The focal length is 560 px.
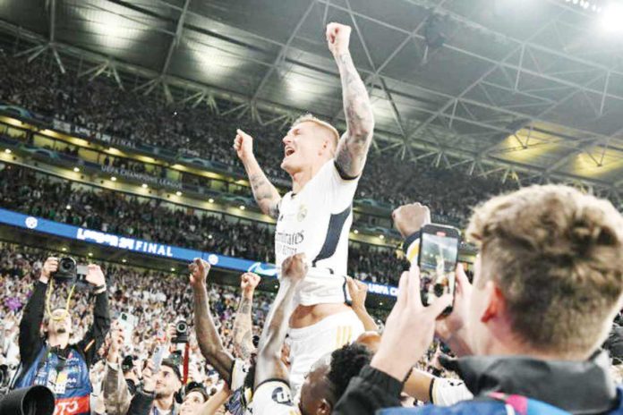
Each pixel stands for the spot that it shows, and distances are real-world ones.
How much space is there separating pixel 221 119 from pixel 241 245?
7.09 metres

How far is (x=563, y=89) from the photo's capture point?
23953mm

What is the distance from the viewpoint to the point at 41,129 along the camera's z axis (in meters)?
26.3

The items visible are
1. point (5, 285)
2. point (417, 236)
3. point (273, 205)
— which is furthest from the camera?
point (5, 285)

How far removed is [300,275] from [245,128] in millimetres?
28909

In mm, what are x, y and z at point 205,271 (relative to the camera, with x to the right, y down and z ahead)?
(-523, 316, 2770)

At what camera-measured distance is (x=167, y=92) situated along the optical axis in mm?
29219

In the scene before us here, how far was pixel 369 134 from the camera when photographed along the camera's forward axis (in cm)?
286

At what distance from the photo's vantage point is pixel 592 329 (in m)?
1.11

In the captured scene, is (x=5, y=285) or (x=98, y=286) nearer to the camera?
(x=98, y=286)

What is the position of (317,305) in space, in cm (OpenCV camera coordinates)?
(3, 53, 304)

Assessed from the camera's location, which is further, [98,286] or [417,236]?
[98,286]

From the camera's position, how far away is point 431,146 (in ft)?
108

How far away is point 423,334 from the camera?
1230mm

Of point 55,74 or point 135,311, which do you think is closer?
point 135,311

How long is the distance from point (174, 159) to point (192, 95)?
3.84 meters

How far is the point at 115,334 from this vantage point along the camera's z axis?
4.71 meters

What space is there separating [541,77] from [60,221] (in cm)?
2089

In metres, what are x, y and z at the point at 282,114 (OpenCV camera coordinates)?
(-1.60, -5.11, 30.95)

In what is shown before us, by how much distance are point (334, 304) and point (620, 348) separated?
1372 mm

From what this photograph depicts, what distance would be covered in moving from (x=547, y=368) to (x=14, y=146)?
28351mm

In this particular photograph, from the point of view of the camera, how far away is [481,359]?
1.11m

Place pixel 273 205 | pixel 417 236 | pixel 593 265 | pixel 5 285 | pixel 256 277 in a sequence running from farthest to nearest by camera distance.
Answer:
pixel 5 285 > pixel 273 205 > pixel 256 277 > pixel 417 236 > pixel 593 265
